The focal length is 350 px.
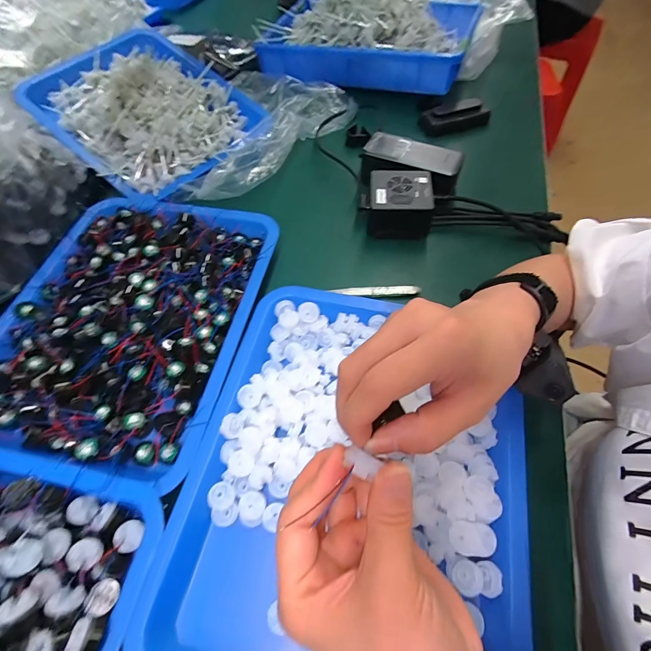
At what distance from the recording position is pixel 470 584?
0.245 meters

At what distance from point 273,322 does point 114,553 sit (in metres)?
0.228

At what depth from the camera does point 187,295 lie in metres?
0.358

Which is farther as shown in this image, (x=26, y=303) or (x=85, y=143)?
(x=85, y=143)

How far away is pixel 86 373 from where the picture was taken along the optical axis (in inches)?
12.71

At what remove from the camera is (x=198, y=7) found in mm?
932

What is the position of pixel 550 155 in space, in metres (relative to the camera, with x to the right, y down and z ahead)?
(1.152, -0.873, 1.778)

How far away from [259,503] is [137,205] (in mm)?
377

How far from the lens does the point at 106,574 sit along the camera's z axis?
25.6 cm

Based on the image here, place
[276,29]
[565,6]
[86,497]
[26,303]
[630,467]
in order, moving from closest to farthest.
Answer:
[630,467] → [86,497] → [26,303] → [276,29] → [565,6]

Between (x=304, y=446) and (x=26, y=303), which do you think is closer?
(x=304, y=446)

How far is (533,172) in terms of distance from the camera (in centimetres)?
73.8

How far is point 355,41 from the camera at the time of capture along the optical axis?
576mm

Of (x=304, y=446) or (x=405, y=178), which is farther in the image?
(x=405, y=178)

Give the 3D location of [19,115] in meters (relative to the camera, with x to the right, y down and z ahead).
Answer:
(-0.405, -0.277, 0.459)

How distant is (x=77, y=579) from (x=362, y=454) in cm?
24.6

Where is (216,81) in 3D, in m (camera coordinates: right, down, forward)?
(-0.167, -0.375, 0.533)

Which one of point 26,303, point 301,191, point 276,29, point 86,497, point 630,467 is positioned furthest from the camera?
point 276,29

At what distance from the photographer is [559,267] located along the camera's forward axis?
30.6 centimetres

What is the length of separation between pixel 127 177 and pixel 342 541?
50.4 centimetres

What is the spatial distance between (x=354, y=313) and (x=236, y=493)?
0.650 ft

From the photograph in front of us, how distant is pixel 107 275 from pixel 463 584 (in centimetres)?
43.5

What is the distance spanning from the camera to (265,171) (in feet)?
1.598
